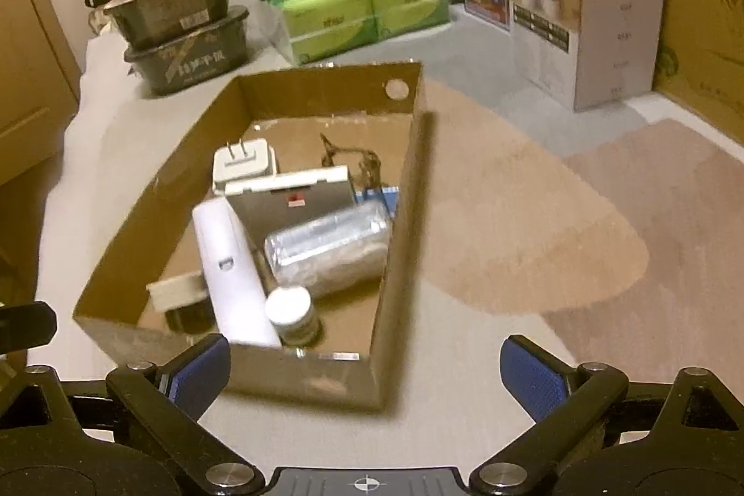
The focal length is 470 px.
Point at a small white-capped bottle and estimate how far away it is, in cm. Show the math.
Position in the image: (292, 311)
Endpoints: (274, 328), (315, 306)
Size in the image = sqrt((315 - 274)^2 + (328 - 306)^2) = 47 px
True size ≈ 3.0 cm
Distance from the camera = focal length * true size / size in the image = 470 * 3.0 / 47 = 30.0 cm
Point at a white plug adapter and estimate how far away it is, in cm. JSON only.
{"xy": [242, 166], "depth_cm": 42.5}
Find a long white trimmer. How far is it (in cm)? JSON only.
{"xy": [230, 270], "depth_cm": 32.6}
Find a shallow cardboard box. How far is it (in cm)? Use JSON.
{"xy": [404, 184], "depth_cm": 33.1}
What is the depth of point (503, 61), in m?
0.569
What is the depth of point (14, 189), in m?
1.589
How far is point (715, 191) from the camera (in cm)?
34.9
